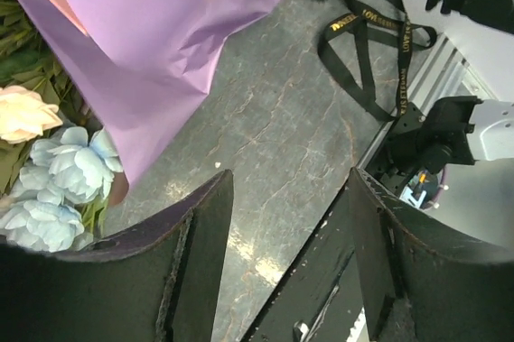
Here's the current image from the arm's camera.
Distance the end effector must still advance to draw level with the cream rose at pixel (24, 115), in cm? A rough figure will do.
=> 10 centimeters
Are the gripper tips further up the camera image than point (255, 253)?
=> yes
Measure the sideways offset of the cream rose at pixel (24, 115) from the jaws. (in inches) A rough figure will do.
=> left by 8 inches
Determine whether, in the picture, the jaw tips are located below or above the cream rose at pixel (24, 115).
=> below
